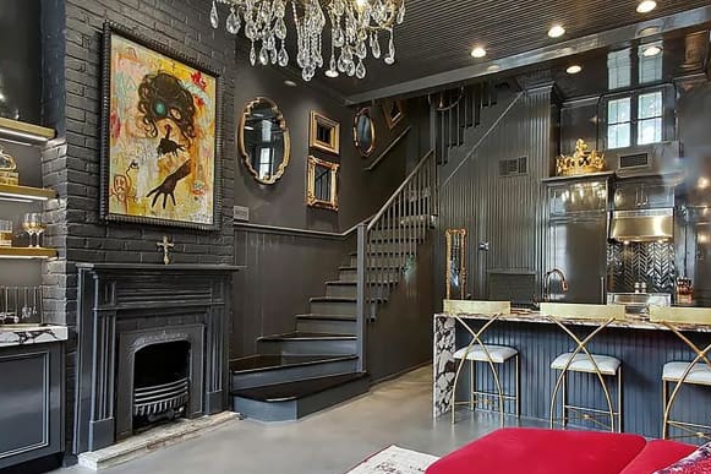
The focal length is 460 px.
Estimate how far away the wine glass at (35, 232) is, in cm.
321.7
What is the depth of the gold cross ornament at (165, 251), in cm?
392.2
